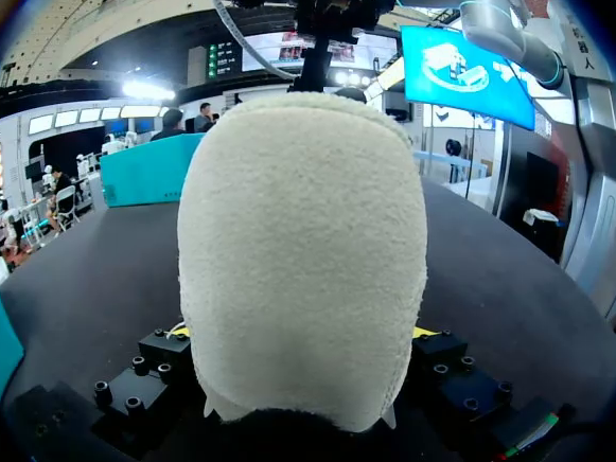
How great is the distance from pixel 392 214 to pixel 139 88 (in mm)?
6912

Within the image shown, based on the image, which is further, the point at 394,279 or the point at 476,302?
the point at 476,302

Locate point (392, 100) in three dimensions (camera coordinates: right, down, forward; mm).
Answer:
(2101, -3244, 4585)

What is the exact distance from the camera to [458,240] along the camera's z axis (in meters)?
0.260

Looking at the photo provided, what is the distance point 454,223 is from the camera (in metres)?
0.316

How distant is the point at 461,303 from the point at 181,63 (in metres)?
7.137

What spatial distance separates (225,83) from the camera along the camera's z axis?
15.811 ft

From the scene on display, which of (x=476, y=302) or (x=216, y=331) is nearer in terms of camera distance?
(x=216, y=331)

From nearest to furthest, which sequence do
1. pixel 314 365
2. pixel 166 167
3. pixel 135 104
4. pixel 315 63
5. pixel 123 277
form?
1. pixel 314 365
2. pixel 315 63
3. pixel 123 277
4. pixel 166 167
5. pixel 135 104

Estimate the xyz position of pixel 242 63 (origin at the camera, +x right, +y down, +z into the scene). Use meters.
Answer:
(-1.733, -4.527, 4.590)

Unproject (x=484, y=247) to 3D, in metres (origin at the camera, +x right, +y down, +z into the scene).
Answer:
(0.242, 0.021, 0.238)

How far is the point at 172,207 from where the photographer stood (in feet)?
1.249

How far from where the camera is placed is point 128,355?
0.096 meters

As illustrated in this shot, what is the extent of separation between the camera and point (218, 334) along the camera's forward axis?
0.153 ft

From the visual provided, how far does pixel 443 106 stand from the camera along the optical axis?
1.168 metres

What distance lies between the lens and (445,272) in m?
0.192

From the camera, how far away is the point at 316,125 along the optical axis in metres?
0.045

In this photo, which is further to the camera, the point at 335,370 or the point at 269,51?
the point at 269,51

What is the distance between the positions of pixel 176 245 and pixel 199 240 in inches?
9.39

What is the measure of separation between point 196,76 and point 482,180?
6.676m

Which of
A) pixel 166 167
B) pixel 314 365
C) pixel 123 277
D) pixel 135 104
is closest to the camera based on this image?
pixel 314 365

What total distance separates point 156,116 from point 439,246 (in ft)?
22.425

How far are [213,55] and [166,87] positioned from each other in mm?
1547
